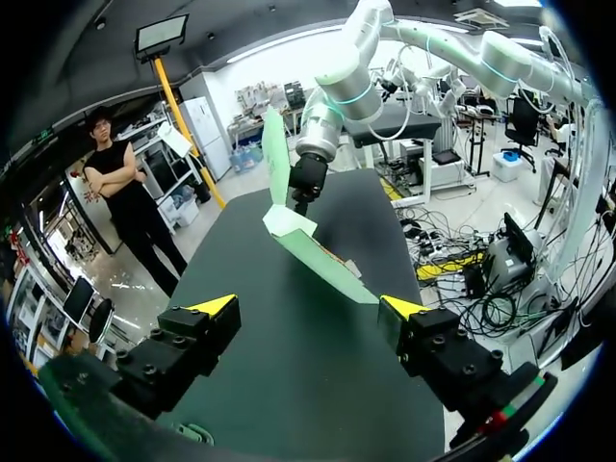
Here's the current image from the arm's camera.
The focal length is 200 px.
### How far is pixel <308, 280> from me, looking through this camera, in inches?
Its depth is about 17 in.

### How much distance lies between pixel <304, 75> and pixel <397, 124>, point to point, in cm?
It comes to 380 cm.

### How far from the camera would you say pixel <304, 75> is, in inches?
Estimated at 147 in.

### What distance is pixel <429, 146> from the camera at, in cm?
129 cm.

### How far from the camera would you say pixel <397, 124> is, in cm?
I'd say 121 cm.

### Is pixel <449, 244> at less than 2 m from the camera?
Yes.

